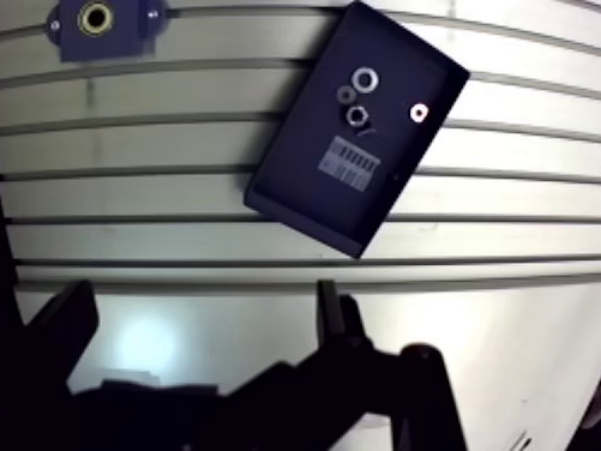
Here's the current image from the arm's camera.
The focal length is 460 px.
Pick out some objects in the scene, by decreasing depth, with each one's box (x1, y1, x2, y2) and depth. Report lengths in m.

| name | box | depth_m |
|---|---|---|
| dark plastic tray | [245, 2, 469, 258] | 0.435 |
| metal washer | [409, 103, 429, 124] | 0.410 |
| metal washer | [336, 85, 357, 106] | 0.402 |

